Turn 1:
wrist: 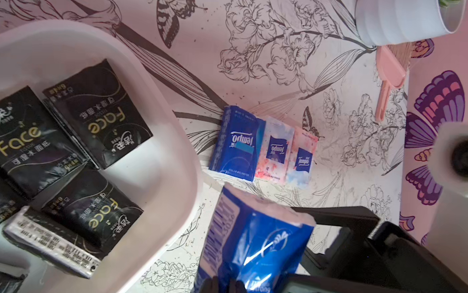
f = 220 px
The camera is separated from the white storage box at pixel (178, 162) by 0.205 m.
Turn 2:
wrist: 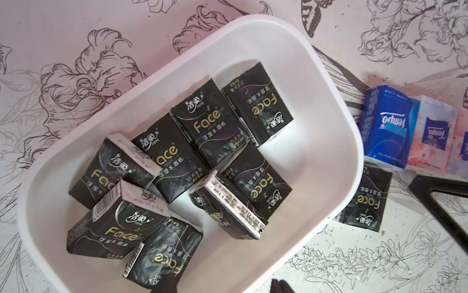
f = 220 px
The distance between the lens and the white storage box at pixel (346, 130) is 0.194 m.
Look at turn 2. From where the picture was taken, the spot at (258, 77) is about 0.215 m away.
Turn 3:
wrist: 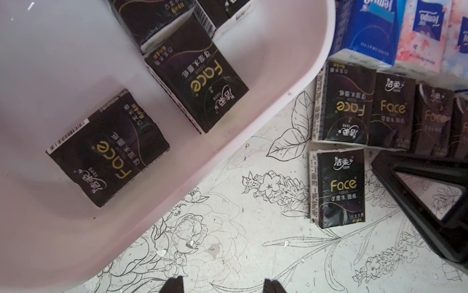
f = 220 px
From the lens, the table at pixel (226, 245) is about 0.192 m away.
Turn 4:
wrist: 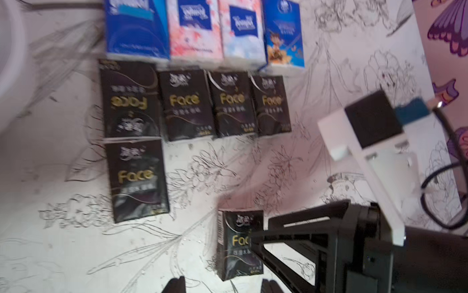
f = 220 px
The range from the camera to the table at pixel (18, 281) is 0.159 m.
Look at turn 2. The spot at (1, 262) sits 0.183 m from the camera.
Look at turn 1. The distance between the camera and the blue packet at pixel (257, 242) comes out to 0.088 m.
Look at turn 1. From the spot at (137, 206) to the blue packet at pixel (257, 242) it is 0.150 m.
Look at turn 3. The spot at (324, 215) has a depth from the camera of 0.192 m.
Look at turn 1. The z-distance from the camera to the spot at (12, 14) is 0.171 m.
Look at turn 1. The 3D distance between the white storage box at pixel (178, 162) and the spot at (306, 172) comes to 0.189 m.
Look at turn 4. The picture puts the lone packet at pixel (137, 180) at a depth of 0.184 m.
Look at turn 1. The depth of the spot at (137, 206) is 0.200 m.
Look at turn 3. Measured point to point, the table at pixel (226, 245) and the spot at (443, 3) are 0.277 m apart.
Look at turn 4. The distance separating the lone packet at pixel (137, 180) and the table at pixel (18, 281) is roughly 0.113 m.
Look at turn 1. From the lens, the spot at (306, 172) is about 0.316 m away.
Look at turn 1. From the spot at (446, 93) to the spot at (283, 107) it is 0.456 m.
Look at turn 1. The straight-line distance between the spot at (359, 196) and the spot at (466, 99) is 0.316 m.
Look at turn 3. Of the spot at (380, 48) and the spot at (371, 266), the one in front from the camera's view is the spot at (380, 48).
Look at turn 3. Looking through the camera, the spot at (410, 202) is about 0.169 m away.
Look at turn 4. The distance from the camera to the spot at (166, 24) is 0.204 m.
